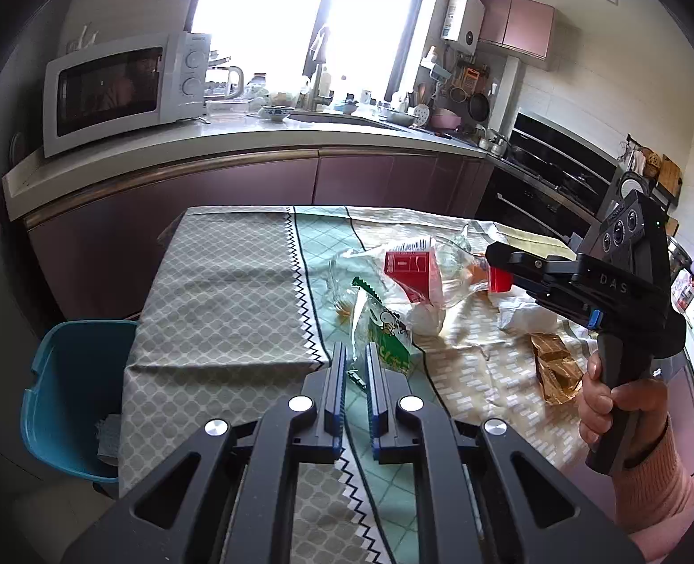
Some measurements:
* **distance camera to the brown foil wrapper at (x=554, y=367) (meters):** 0.226
* **camera range to the table at (x=226, y=306) (meters):** 0.233
* **more distant of the point at (x=255, y=88) / the point at (x=147, y=159):** point at (x=255, y=88)
* **depth reading for the point at (x=293, y=392) (meters):** 0.185
* **viewer distance to the point at (x=323, y=299) (meters):** 0.268
* **straight-line distance the table at (x=226, y=306) to the brown foil wrapper at (x=554, y=367) (meters):** 0.345
* **Distance (the point at (x=255, y=88), the point at (x=523, y=113)) (meters):** 1.927
